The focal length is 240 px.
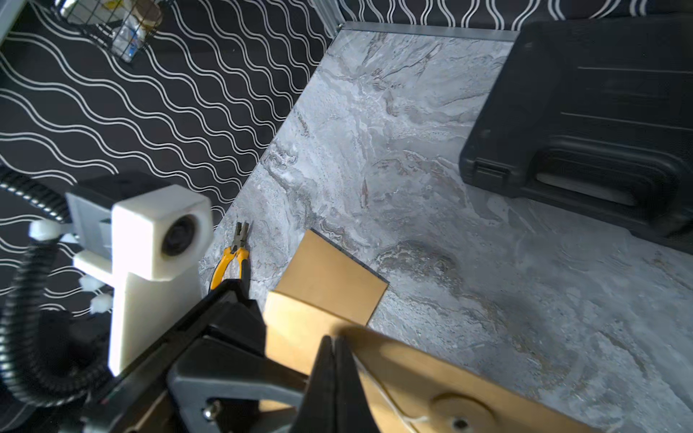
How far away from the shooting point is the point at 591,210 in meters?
0.235

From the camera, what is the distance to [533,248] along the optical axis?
0.279m

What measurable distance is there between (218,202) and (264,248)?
0.748ft

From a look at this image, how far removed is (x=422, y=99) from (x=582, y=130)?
226 mm

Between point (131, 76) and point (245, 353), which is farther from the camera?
point (131, 76)

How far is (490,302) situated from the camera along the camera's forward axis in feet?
0.929

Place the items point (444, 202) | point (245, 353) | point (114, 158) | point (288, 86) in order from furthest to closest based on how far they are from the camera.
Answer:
point (288, 86)
point (114, 158)
point (444, 202)
point (245, 353)

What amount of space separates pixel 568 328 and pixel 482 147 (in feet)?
0.640

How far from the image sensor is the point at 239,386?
0.108 metres

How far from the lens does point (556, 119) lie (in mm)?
250

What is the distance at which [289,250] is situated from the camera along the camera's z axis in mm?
454

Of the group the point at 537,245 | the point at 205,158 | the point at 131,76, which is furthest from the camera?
the point at 205,158

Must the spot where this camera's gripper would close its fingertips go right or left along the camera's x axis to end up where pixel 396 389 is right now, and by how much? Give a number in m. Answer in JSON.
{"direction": "right", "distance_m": 0.024}

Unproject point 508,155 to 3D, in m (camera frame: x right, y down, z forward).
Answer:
(0.187, -0.057, 0.261)

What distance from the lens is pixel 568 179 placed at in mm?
259

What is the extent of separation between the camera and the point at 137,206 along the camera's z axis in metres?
0.094

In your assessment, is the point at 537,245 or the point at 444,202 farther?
the point at 444,202

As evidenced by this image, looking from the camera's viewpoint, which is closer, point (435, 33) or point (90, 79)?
point (90, 79)

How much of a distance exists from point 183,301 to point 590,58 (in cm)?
41.6

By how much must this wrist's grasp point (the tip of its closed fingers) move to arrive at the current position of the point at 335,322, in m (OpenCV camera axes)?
(-0.001, -0.010, 0.000)

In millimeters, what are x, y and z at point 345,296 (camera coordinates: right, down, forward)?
(15, 119, 368)

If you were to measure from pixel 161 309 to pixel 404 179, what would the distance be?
0.342 metres

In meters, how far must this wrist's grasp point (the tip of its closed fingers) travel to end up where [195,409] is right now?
0.078

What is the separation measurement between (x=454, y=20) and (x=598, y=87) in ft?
0.963

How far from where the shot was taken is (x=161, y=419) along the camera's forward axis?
0.371 ft

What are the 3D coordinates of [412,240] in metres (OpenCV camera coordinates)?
(0.110, 0.038, 0.349)

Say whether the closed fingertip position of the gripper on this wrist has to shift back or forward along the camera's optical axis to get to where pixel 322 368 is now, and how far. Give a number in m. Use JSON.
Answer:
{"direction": "back", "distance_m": 0.020}
